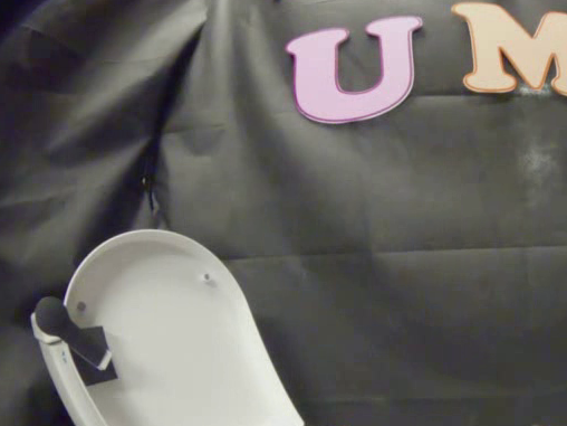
What distance is point (230,263) from the camera at? Roughly is fine.
About 841 millimeters.
Which object has the greater depth, point (385,45) or point (169,394)?
Point (385,45).
How far into the scene is point (461,322), counting from the camera? Roughly is fine.
About 629 millimeters.
From the camera's viewpoint, is point (284,267) closer in than point (155,162)? Answer yes or no.
Yes.
